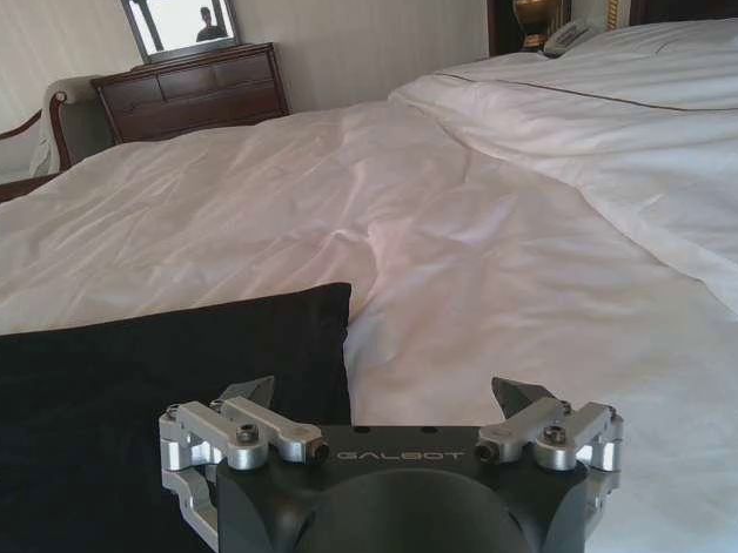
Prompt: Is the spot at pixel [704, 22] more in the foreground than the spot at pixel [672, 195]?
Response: no

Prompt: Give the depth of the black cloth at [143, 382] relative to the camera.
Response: about 0.407 meters

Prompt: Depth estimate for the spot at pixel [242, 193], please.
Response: about 0.845 meters

